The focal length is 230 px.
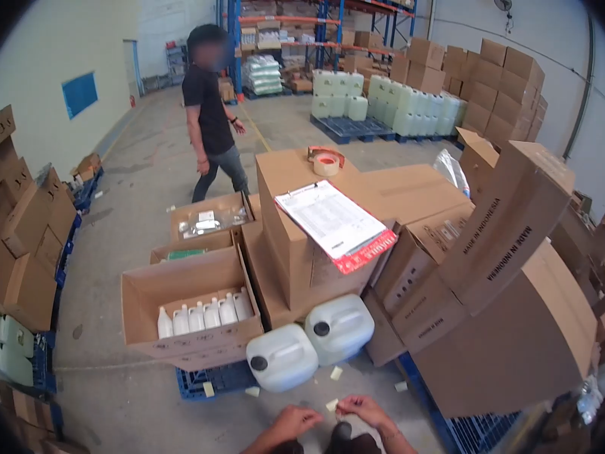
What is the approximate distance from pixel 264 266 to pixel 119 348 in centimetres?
162.9

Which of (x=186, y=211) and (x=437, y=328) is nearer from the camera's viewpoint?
(x=437, y=328)

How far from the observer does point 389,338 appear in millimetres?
1231

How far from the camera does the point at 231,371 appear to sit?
1.161m

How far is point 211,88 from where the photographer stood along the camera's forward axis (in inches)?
46.94

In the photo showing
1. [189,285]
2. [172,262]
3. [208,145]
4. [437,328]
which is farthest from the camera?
[208,145]

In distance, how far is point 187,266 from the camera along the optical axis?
37.62 inches

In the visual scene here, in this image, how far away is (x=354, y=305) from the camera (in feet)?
3.332

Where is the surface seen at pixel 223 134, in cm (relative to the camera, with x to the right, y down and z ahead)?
(-51.1, -59.3, 135.5)

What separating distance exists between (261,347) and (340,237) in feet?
1.945

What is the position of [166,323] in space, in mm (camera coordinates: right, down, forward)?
(-683, 472, 941)

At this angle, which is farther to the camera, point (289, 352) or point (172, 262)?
point (172, 262)

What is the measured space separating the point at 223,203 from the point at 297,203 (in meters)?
1.060

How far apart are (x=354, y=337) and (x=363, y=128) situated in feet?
12.915

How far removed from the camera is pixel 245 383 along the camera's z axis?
1.134 m

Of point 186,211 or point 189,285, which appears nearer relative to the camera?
point 189,285

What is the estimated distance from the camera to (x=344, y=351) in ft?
3.098

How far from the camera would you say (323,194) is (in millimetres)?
795

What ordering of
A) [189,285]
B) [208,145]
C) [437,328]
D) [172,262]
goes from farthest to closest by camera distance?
[208,145] → [189,285] → [172,262] → [437,328]

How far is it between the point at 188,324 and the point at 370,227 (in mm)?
934

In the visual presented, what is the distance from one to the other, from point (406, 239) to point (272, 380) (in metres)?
0.776

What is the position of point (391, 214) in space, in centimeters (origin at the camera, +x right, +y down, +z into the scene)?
(32.4, -4.8, 80.8)

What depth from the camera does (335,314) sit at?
0.984 metres
